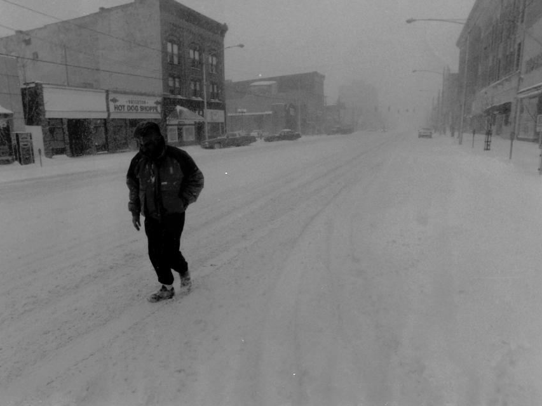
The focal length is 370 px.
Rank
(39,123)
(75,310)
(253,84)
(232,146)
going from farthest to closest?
(253,84)
(232,146)
(39,123)
(75,310)

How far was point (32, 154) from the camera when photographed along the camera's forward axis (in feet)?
68.7

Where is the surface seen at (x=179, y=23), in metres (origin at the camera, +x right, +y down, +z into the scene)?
(-8.92, -17.55, 36.08)

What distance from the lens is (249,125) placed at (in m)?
67.6

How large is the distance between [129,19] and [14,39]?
16434 millimetres

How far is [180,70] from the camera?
3646cm

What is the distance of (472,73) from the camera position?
54.1 metres

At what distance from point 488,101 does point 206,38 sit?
2977 centimetres

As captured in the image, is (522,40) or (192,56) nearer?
(522,40)

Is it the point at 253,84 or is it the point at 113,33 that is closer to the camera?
the point at 113,33

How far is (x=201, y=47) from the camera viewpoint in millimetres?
39450

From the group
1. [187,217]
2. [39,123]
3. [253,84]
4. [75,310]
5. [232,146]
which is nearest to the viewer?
[75,310]

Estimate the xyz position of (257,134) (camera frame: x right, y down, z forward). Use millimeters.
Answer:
(-2158, -10475, 56908)

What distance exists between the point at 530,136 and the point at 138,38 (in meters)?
33.4

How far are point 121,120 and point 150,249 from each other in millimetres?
28370

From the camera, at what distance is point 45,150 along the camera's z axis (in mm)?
23785

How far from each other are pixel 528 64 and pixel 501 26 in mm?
13276

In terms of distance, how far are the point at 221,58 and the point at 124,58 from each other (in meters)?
11.4

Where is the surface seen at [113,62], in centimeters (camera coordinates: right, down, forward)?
(-1547, -1382, 3627)

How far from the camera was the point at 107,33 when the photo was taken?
3617 centimetres

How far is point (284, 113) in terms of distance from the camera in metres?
66.5

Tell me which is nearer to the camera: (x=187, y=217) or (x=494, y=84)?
(x=187, y=217)

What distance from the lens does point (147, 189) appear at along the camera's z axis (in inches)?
146
